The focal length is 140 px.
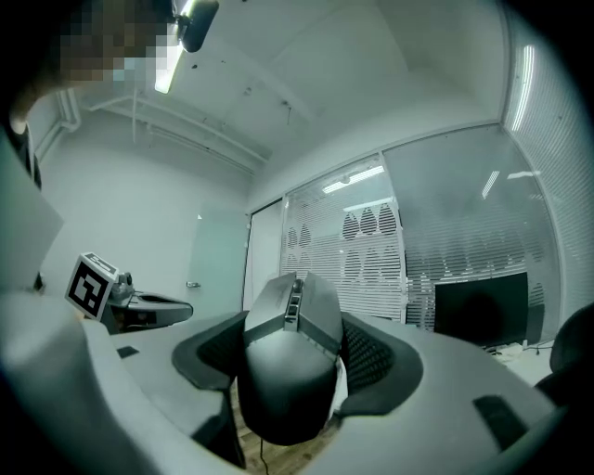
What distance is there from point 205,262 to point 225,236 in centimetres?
49.6

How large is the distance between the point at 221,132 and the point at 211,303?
273.2 cm

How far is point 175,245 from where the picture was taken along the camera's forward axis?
1537mm

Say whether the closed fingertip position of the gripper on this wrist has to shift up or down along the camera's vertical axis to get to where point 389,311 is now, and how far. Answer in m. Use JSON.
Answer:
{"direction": "down", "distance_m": 0.437}

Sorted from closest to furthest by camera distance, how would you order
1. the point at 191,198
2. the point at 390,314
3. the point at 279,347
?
the point at 279,347, the point at 390,314, the point at 191,198

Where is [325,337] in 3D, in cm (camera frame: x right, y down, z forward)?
(1.5, 5.2, 6.6)

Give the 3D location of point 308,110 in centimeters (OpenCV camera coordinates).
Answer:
(15.5, -189.2, 161.6)

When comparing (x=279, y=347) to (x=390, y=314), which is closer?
(x=279, y=347)

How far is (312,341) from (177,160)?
108.97 inches

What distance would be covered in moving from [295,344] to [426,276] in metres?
1.054

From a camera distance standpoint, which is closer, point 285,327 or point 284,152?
point 285,327

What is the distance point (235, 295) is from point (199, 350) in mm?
2254

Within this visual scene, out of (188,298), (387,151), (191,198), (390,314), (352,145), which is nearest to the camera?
(390,314)

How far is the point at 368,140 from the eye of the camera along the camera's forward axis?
1157 mm

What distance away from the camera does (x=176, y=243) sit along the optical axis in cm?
154.9

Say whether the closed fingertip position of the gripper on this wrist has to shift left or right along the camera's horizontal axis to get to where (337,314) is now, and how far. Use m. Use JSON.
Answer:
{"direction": "right", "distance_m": 0.032}

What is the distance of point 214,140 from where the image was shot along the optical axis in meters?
1.942

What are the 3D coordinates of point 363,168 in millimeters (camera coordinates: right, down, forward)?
(624, -689, 1184)

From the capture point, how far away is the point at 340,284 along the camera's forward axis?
3.669 ft

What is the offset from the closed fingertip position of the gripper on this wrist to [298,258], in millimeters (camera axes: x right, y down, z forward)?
(12, 140, 1388)

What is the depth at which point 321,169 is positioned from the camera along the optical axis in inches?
58.79

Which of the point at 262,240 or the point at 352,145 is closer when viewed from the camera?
the point at 352,145

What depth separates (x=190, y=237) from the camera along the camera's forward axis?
5.531ft

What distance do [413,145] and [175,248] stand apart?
2.865 m

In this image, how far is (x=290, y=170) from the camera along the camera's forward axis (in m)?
1.886

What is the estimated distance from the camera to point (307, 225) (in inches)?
59.07

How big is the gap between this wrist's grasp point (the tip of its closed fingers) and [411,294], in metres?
1.024
